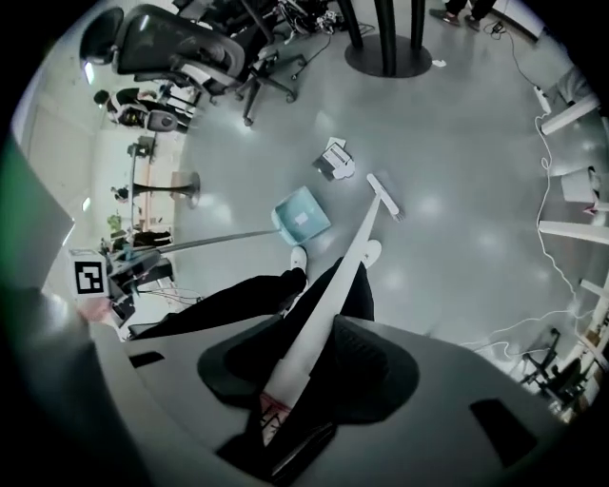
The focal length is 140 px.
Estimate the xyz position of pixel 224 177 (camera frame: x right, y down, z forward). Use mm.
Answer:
(-770, -626, 1161)

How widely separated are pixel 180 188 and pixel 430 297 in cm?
257.8

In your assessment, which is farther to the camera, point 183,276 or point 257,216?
point 183,276

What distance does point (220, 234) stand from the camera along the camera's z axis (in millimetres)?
1302

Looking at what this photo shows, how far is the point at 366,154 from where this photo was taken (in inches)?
25.86

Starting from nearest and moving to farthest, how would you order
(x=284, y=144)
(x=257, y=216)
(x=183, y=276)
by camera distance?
(x=284, y=144) < (x=257, y=216) < (x=183, y=276)

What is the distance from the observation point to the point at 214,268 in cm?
149.0

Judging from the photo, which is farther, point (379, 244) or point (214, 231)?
point (214, 231)

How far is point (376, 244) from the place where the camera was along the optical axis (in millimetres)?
678

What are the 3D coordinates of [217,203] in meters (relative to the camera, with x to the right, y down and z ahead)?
(-0.881, -0.409, 1.257)

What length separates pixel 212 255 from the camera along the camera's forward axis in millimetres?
1460

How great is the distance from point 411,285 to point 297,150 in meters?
1.044

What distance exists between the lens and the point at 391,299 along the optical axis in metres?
0.714

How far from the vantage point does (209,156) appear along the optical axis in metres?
1.250

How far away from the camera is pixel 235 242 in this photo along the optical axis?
47.76 inches

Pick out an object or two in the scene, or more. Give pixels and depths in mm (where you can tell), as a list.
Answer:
- white broom handle [327, 308]
- trash [336, 159]: 721 mm

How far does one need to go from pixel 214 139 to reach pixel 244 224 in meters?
1.090

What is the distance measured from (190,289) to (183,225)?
1.140 m
